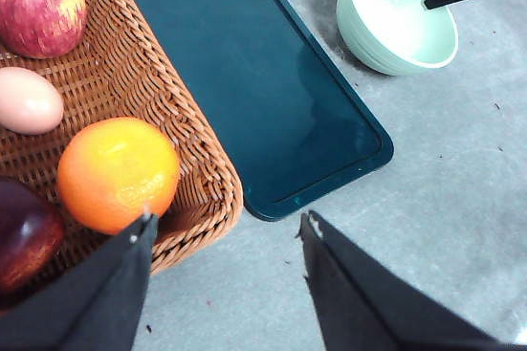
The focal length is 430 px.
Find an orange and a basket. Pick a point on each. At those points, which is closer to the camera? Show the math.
Orange: at (120, 164), depth ~ 26.5 cm
Basket: at (118, 74), depth ~ 35.1 cm
Comparison: 26.5 < 35.1
Answer: orange
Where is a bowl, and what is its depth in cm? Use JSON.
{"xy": [398, 37], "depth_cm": 50.3}
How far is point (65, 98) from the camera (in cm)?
34.8
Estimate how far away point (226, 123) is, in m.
0.383
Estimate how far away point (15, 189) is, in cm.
24.6
